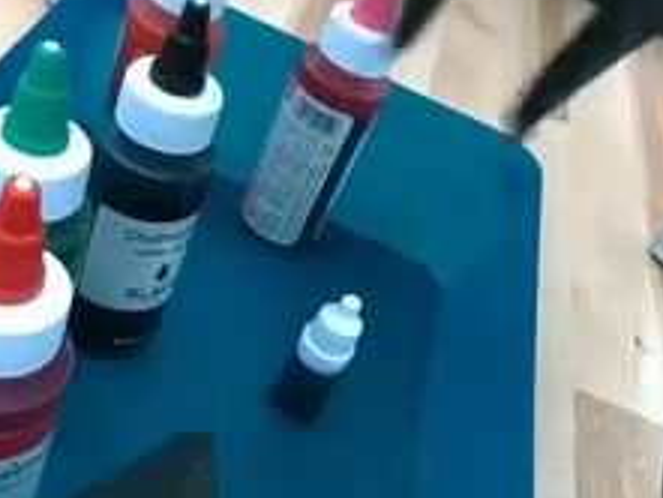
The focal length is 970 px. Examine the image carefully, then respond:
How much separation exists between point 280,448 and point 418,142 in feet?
0.46

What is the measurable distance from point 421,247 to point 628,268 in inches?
5.11

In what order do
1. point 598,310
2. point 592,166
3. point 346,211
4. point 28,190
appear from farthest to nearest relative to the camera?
point 592,166 → point 598,310 → point 346,211 → point 28,190

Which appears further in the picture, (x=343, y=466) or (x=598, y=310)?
(x=598, y=310)

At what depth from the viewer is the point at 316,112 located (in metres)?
0.35

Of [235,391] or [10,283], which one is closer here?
[10,283]

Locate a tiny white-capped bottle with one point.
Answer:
(325, 352)

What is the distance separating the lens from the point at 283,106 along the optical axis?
1.184 feet

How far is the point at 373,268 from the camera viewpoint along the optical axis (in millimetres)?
405

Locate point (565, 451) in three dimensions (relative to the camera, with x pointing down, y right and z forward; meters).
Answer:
(0.078, 0.091, 0.369)

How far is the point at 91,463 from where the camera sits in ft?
0.94

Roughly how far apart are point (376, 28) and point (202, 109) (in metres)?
0.10

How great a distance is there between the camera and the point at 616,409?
399 mm

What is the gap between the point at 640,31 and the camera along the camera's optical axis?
233 mm

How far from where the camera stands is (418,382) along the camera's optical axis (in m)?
0.36

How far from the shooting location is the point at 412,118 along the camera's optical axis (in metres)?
0.39

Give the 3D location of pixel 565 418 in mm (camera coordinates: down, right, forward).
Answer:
(68, 94, 382)

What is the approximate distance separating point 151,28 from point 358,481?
164 millimetres
